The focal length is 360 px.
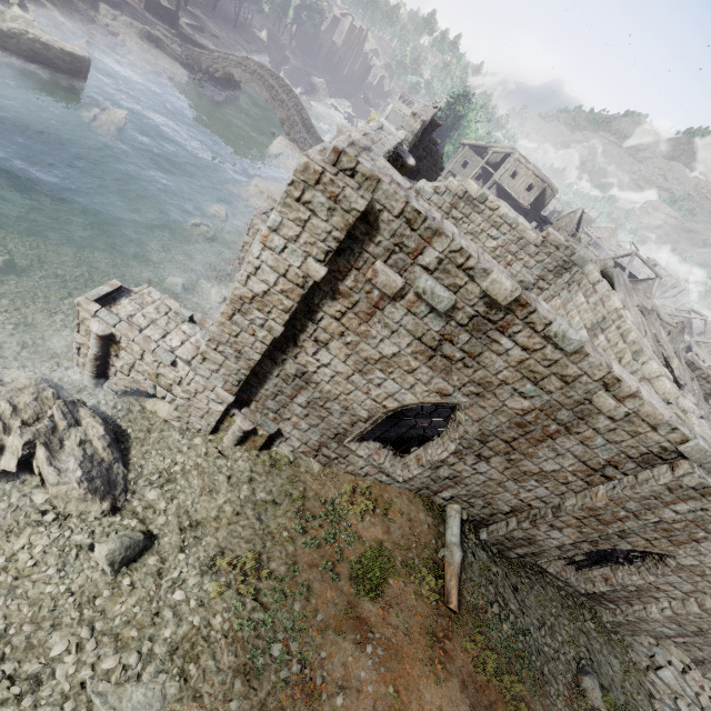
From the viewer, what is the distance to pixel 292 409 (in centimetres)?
962

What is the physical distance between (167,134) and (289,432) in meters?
28.5

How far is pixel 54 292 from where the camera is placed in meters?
13.0

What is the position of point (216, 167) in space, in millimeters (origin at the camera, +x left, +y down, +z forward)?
(10424, -14078, 26578)

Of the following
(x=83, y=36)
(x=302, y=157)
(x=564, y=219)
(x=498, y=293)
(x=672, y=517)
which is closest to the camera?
(x=302, y=157)

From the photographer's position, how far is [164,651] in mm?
6828

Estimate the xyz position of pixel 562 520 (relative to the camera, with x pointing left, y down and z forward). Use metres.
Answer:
(-5.37, 4.28, 9.22)

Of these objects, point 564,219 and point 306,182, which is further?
point 564,219

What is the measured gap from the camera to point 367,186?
6008 millimetres

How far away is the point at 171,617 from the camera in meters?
7.21

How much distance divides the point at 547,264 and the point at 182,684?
17.4 metres

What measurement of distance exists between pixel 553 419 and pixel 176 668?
899 cm

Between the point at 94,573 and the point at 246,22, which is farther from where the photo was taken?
the point at 246,22

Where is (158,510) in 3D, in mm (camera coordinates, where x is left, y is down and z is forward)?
(4845, 3808, 8734)

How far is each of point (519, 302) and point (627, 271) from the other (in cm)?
5050

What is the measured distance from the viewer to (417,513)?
9.93m

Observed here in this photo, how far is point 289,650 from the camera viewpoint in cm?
720

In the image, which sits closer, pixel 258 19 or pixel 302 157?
pixel 302 157

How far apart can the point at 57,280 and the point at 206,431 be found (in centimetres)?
901

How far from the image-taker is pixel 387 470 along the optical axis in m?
10.1

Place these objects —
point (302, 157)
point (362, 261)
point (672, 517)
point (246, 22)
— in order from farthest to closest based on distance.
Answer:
point (246, 22), point (672, 517), point (362, 261), point (302, 157)

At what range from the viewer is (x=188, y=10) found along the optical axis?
45.8 meters

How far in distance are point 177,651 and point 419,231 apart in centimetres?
913
